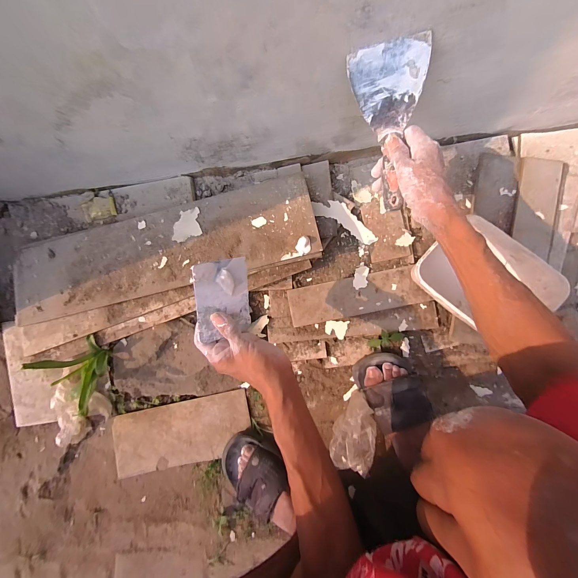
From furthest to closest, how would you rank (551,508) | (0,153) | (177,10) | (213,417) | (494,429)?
(213,417) → (0,153) → (177,10) → (494,429) → (551,508)

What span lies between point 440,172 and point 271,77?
24.8cm

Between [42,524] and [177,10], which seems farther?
[42,524]

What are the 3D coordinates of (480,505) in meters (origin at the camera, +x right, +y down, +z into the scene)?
(0.109, 0.123, 0.159)

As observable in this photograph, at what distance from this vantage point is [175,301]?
537 millimetres

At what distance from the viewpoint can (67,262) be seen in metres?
0.54

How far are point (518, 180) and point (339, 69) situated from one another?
394 millimetres

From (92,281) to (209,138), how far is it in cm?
34.1

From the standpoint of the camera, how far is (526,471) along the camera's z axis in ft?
0.51

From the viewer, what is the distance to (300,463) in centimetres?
33.4

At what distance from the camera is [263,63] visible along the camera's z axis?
1.125 ft

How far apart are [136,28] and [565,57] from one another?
55.3 cm

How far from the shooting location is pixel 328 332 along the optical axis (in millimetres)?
553

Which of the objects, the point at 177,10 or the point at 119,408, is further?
the point at 119,408

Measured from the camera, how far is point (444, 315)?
54.6 centimetres

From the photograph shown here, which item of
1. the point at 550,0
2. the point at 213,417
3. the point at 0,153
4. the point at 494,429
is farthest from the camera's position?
the point at 213,417

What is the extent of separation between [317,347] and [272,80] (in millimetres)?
453

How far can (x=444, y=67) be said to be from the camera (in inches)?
14.60

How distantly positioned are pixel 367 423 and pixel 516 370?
311 mm

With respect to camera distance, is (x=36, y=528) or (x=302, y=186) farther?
(x=36, y=528)

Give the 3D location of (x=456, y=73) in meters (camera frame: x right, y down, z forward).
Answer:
(0.232, -0.299, 0.389)

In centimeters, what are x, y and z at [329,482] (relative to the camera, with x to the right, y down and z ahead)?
(4.9, 23.7, 34.2)

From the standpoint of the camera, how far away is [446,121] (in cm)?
47.9
